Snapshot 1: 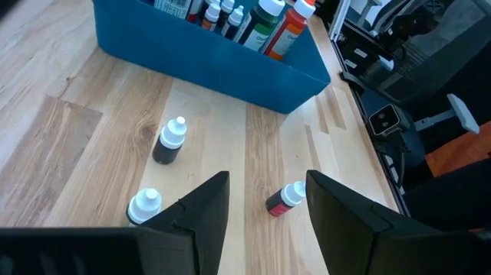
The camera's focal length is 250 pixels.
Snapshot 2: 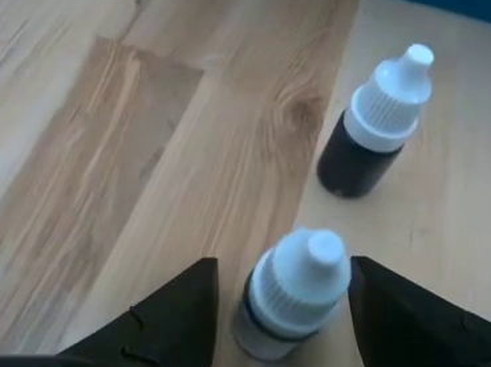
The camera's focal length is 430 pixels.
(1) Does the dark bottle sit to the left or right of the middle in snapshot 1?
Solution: Left.
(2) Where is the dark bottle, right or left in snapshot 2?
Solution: Right.
